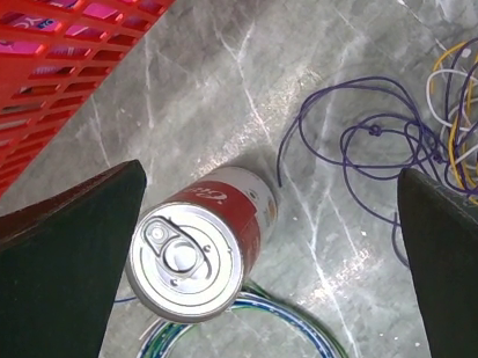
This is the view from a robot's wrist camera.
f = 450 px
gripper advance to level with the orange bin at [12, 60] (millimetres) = 70
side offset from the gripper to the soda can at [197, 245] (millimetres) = left 41
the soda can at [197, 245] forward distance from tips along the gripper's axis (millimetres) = 20
